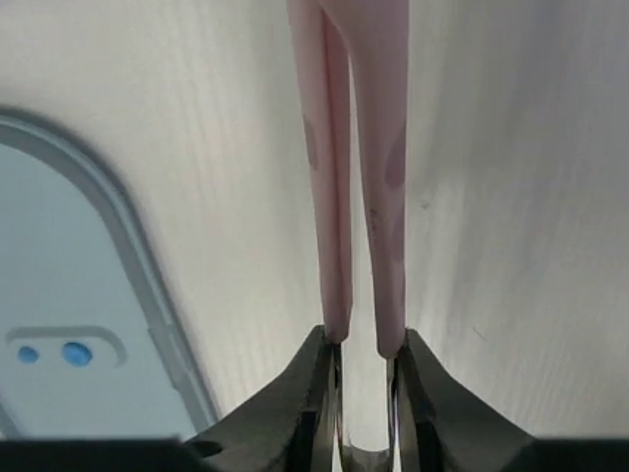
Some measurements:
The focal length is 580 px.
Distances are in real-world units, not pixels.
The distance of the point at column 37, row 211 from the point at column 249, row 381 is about 9.9 cm.
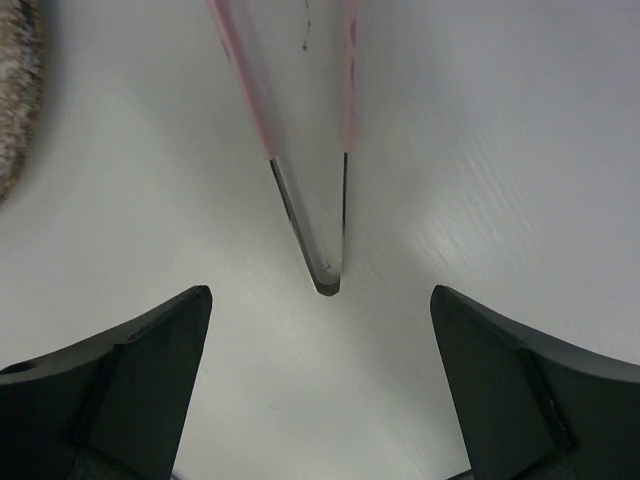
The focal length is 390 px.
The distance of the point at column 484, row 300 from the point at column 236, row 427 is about 19.5 cm.
